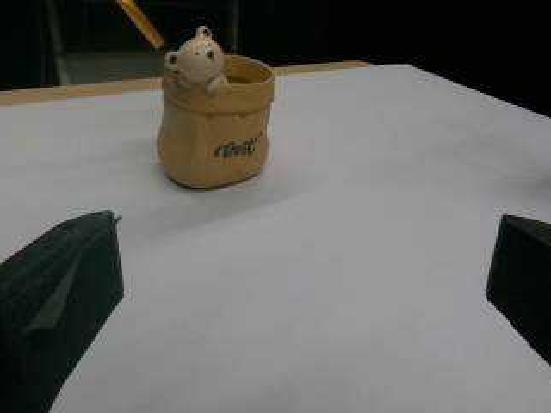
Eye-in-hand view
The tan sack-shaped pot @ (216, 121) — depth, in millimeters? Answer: 242 millimeters
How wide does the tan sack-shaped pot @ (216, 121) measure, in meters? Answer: 0.074 meters
